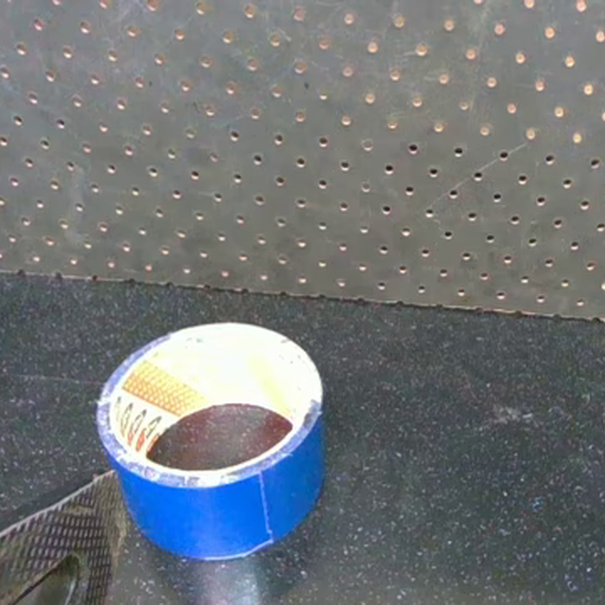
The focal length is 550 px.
If the gripper and the tape roll at x=209, y=513 were listed in the camera's left-to-right order, would the tape roll at x=209, y=513 come first?
A. no
B. yes
=> B
If a grasp were aimed at the exact centre of this view, on which side of the gripper would the tape roll at x=209, y=513 be, left or right?
A. right
B. left
=> B
